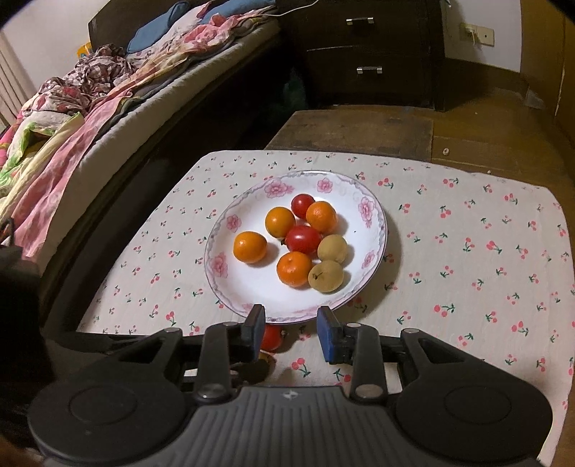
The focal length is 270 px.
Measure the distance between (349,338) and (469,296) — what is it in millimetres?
174

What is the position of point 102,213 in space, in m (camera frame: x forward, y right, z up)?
(0.364, -0.312, 0.061)

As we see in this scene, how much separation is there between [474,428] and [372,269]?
17.9 cm

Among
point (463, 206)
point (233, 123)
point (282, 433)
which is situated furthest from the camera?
point (233, 123)

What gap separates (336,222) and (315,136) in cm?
23.2

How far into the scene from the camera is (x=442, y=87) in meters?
0.729

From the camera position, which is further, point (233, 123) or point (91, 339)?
point (233, 123)

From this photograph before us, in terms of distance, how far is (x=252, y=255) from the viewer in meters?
0.271

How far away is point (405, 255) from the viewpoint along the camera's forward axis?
248mm

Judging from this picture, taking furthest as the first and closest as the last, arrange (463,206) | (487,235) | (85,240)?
(85,240) > (463,206) > (487,235)

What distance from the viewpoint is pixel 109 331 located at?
291 mm

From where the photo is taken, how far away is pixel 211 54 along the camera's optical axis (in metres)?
0.517

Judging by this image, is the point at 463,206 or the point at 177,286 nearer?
the point at 463,206

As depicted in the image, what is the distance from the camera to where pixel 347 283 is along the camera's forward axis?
0.232 meters

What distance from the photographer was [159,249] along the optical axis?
34.9cm

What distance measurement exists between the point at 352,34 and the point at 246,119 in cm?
50.1

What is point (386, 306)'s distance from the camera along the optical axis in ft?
0.737

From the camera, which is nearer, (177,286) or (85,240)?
(177,286)

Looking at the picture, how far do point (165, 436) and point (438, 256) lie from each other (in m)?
0.261

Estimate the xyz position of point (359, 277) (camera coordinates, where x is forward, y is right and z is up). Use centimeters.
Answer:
(22.3, 5.9, -2.3)

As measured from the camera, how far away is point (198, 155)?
53.7cm

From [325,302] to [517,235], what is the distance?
22.4cm

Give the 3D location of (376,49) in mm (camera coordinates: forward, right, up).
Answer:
(696, 299, 687)
